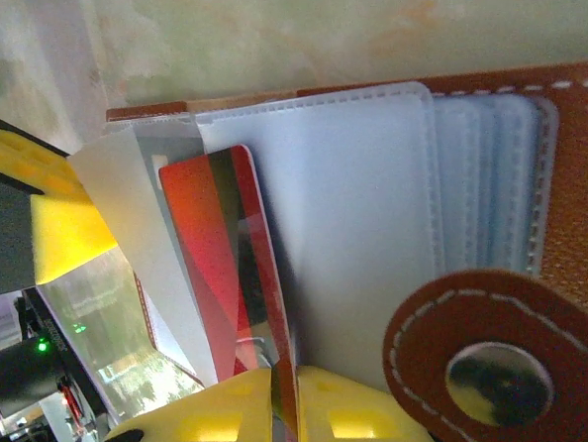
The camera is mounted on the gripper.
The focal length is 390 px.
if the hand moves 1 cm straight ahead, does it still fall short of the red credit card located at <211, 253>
Yes
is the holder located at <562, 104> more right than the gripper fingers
Yes
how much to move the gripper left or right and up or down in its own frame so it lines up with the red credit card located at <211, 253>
Left 2.0 cm, up 2.2 cm
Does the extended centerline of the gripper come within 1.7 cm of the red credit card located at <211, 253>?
No
